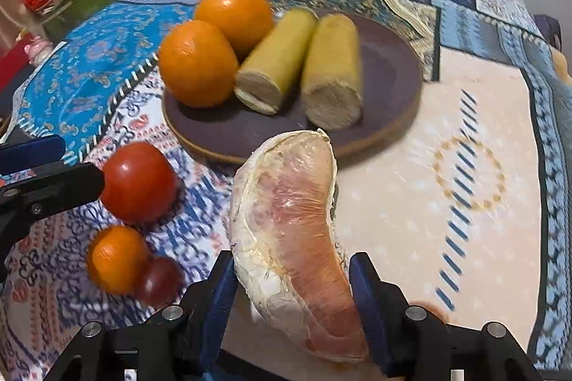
Question: Grasp planning: width of the peeled pink pomelo segment (centimetres)? A rough figure will do. Number only.
Answer: 4

Question: Now find how far the peeled pink pomelo segment seen at (294,234) is from the dark plate seen at (386,70). Report lengths in centimetres. A rough figure will do. Number only.
Answer: 15

Question: What depth does the camera see the peeled pink pomelo segment at (centimetres)? A rough figure will do. Number only.
Answer: 11

Question: Let me know the depth of the dark plate. Report lengths in centimetres. A rough figure will do. Number only.
Answer: 18

